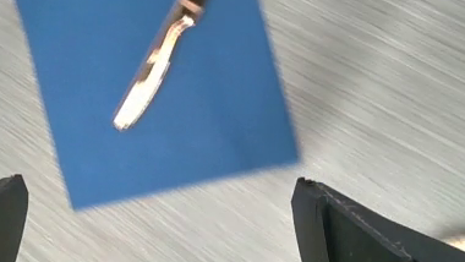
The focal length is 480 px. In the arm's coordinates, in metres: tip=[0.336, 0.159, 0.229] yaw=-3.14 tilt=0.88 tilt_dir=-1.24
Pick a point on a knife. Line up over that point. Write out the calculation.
Knife: at (184, 16)
Spot straight below the gripper: (271, 144)
Gap right in the picture ≈ -0.066 m
Gap up in the picture ≈ 0.094 m
Picture right, in the arm's axes = (cos(yaw), sin(yaw)) = (cos(-3.14), sin(-3.14)) = (-1.000, -0.002)
Picture up, in the arm's axes = (-sin(yaw), cos(yaw)) = (0.002, -1.000)
Move = gap right × picture right + gap up × picture up = -0.066 × (-1.000, -0.002) + 0.094 × (0.002, -1.000) = (0.066, -0.094) m
Target = tip + move = (0.336, 0.159) + (0.066, -0.094) = (0.402, 0.065) m
Length of the move = √(0.066² + (-0.094)²) = 0.115 m
Already lined up (within 0.02 m)? 0.115 ≥ 0.02, so no
